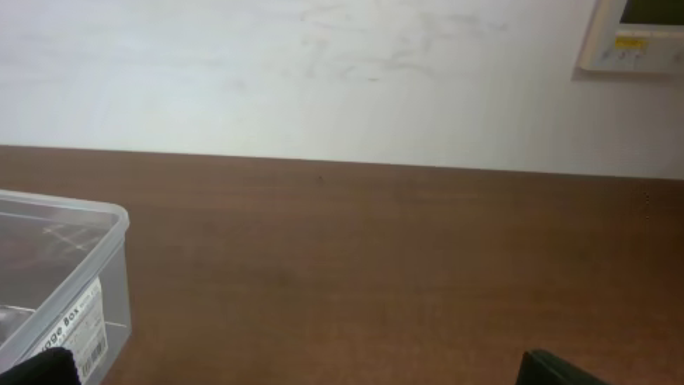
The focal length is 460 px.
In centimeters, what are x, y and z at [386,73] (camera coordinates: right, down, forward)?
(5.5, -14.9, 58.6)

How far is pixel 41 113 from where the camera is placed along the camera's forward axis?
57.9 centimetres

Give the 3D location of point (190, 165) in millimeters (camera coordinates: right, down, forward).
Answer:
(-200, -36, 585)

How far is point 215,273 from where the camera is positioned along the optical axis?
393 mm

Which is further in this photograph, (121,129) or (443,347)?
(121,129)

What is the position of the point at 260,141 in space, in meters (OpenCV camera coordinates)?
(-0.112, -0.070, 0.618)

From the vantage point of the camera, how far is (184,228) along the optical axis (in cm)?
45.1

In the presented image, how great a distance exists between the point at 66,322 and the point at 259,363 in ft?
0.45

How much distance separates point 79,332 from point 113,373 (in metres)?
0.08

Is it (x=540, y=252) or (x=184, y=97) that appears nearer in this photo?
(x=540, y=252)

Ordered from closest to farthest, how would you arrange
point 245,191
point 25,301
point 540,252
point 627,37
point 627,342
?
point 25,301, point 627,342, point 540,252, point 245,191, point 627,37

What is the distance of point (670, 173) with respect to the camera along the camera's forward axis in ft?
2.21

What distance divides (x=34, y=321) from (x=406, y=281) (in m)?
0.29

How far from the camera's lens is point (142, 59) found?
55.8 centimetres

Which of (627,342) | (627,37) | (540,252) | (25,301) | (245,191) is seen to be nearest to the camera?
(25,301)

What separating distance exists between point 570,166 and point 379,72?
0.988ft

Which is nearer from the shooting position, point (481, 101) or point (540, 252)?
point (540, 252)

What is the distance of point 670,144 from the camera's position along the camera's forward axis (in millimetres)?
654

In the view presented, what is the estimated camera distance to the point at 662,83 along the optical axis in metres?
0.61

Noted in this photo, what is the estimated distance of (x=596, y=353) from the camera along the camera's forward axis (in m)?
0.36

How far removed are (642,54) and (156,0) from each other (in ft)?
1.93

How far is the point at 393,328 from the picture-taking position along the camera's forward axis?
0.36 m

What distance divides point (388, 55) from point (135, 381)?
45.7 centimetres
